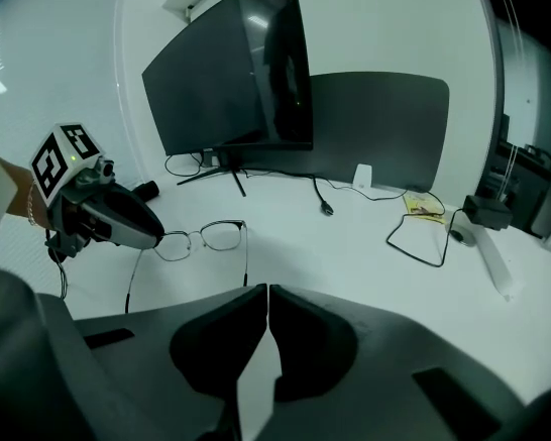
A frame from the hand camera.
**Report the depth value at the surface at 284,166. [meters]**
I'd say 0.44 m.

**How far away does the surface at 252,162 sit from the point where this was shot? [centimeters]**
49 cm, roughly.

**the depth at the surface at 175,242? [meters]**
Its depth is about 0.25 m.

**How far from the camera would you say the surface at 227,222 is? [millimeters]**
That's 284 mm.

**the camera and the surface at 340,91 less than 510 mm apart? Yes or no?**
Yes

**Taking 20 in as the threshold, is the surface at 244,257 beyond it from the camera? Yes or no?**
No

